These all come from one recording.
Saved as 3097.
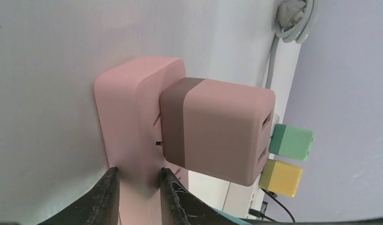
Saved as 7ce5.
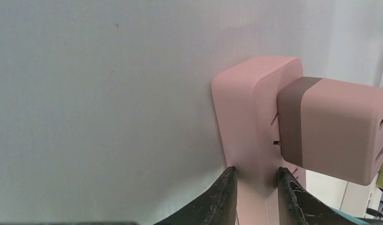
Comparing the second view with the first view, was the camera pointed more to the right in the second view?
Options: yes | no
no
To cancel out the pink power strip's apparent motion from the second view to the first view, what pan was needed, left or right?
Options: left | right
left
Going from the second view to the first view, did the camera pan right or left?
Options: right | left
right
